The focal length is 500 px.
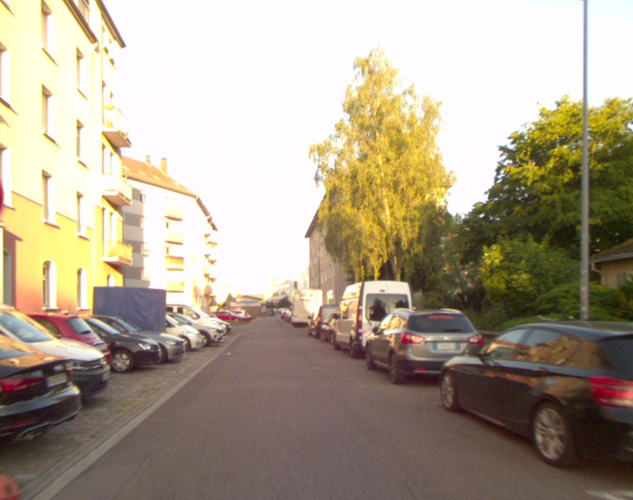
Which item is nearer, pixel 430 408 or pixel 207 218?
pixel 430 408

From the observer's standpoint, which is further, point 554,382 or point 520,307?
point 520,307

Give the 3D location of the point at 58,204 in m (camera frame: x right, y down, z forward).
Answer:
(-11.06, -1.91, 20.96)

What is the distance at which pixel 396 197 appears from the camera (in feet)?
100

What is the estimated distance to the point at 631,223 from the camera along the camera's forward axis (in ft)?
90.9

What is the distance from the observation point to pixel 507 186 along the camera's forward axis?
35265mm

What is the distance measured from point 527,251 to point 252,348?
1210 cm

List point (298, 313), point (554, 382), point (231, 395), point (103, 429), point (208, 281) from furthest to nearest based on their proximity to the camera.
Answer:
point (208, 281) → point (298, 313) → point (231, 395) → point (103, 429) → point (554, 382)

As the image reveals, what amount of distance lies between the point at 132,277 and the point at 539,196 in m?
38.2

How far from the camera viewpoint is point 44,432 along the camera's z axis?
463 cm

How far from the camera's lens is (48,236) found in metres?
19.7

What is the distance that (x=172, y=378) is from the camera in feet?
39.6

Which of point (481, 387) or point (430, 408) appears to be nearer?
point (481, 387)

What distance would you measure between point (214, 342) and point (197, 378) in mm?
9123

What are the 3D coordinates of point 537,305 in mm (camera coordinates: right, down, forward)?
(8277, 2200, 19894)

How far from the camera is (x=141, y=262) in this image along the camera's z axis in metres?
53.1

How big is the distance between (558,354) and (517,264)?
56.2 feet

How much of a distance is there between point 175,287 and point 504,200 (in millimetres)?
36804

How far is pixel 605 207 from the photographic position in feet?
87.2

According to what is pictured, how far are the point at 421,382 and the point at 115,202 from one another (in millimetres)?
22367

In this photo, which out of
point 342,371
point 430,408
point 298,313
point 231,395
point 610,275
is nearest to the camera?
point 430,408

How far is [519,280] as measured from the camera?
20640 mm

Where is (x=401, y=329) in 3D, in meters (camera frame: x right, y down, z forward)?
(1.64, 1.62, 10.16)
